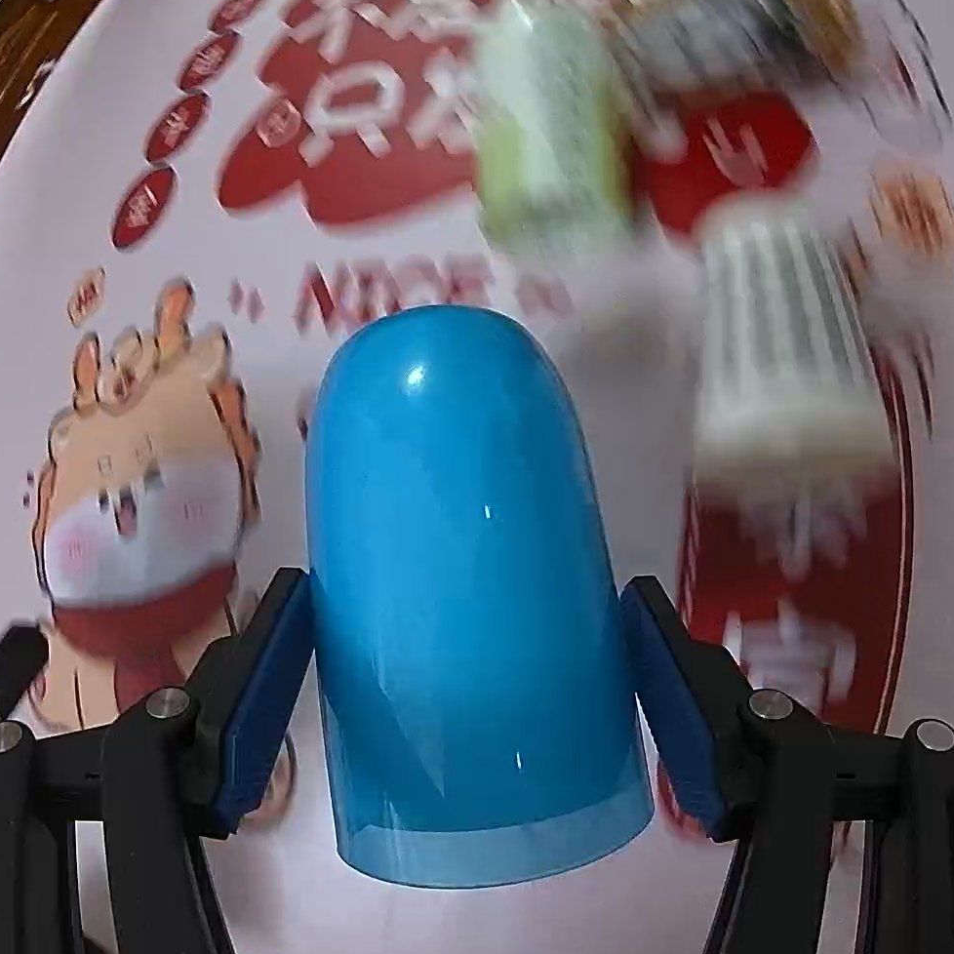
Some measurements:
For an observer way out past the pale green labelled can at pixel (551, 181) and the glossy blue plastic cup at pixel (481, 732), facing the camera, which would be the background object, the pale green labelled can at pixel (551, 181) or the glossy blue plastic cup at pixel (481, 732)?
The glossy blue plastic cup

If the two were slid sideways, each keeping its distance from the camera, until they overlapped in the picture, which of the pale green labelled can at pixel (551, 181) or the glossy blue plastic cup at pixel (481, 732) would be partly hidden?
The pale green labelled can

